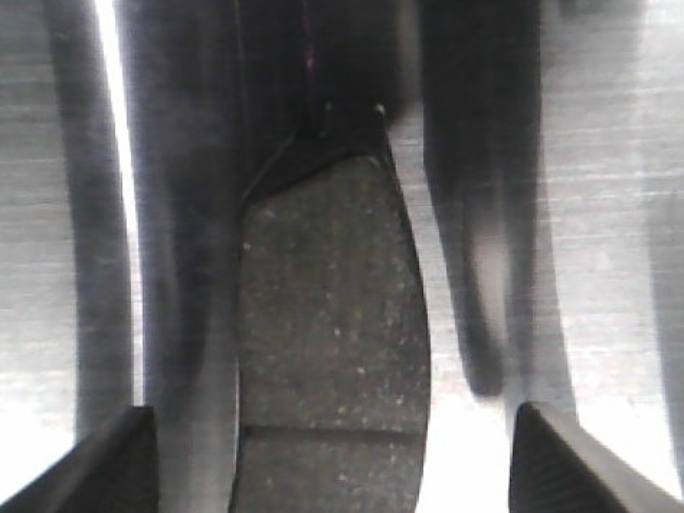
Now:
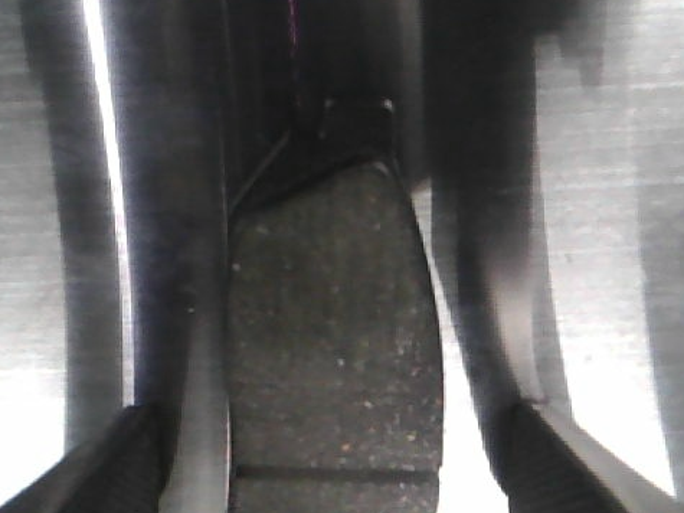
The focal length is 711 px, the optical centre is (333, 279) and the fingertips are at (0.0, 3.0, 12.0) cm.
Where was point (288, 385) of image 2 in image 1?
[291, 352]
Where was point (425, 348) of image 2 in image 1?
[411, 319]
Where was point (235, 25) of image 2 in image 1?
[248, 40]
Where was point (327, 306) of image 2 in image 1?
[325, 281]
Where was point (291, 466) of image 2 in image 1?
[293, 426]
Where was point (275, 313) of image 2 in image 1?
[280, 287]
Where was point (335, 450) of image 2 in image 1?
[332, 412]
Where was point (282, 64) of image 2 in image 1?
[288, 73]
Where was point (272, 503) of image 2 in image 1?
[275, 461]
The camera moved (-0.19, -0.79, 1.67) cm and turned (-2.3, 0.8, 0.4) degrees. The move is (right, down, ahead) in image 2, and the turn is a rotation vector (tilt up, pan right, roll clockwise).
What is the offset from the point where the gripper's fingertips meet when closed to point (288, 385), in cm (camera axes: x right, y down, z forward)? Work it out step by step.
Match in image 1: (291, 352)
Lens distortion: small
Without the rotation = (291, 352) rotated by (2.3, -0.8, -0.4) degrees = (282, 324)
Parallax in y = 324 − 385 = -61 px
Pixels from centre = 324 − 279 = 45 px
Depth = (focal length × move down − pixels from centre × move ahead) ÷ parallax = (711 × (-0.79) − 45 × 1.67) ÷ (-61) = (-561.69 − 75.15) ÷ (-61) = -636.84 ÷ (-61) = 10.4 cm
Right of the camera = (x − centre x) × depth ÷ focal length = (288 − 333) × 10.4 ÷ 711 = -0.7 cm
Down from the camera = (y − centre y) × depth ÷ focal length = (385 − 279) × 10.4 ÷ 711 = 1.6 cm
Offset = (right, down, depth) − fingertips = (-0.7, 1.6, 10.4) − (0.0, 3.0, 12.0) = (-0.7, -1.4, -1.6) cm
Between the fingers? no
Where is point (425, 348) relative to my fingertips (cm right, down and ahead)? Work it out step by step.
Match in image 1: (411, 319)
Lens distortion: small
Without the rotation = (411, 319) rotated by (2.3, -0.8, -0.4) degrees = (401, 290)
Parallax in y = 290 − 348 = -58 px
Pixels from centre = 290 − 279 = 11 px
Depth = (focal length × move down − pixels from centre × move ahead) ÷ parallax = (711 × (-0.79) − 11 × 1.67) ÷ (-58) = (-561.69 − 18.37) ÷ (-58) = -580.06 ÷ (-58) = 10.0 cm
Right of the camera = (x − centre x) × depth ÷ focal length = (425 − 333) × 10.0 ÷ 711 = 1.3 cm
Down from the camera = (y − centre y) × depth ÷ focal length = (348 − 279) × 10.0 ÷ 711 = 1.0 cm
Offset = (right, down, depth) − fingertips = (1.3, 1.0, 10.0) − (0.0, 3.0, 12.0) = (1.3, -2.0, -2.0) cm
Between the fingers? no
